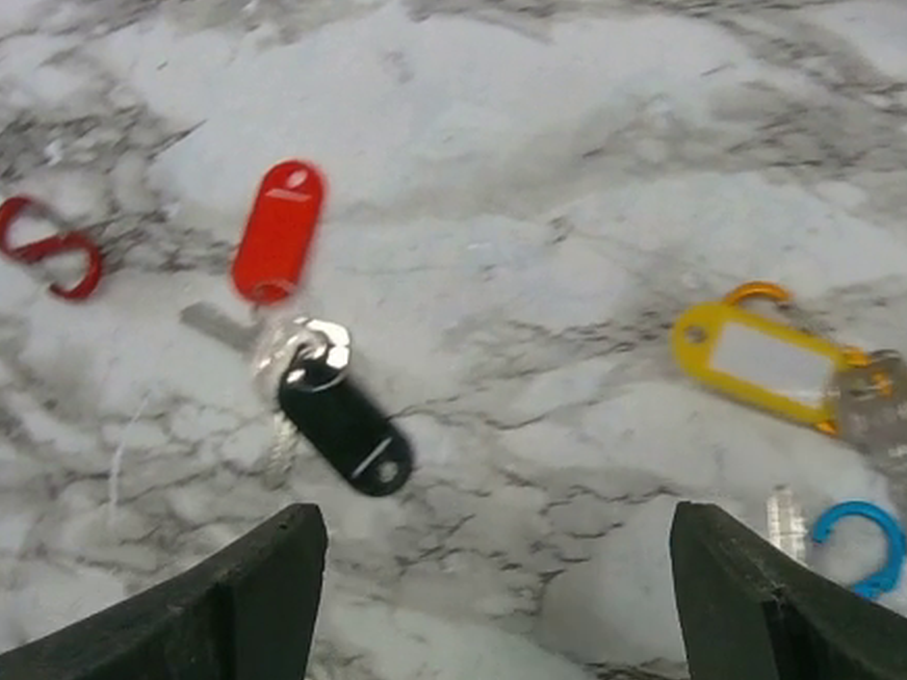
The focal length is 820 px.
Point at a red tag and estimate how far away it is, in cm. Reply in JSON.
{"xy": [283, 221], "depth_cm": 25.5}
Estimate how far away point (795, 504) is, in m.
0.213
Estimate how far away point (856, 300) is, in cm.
21.8
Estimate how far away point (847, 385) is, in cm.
20.8
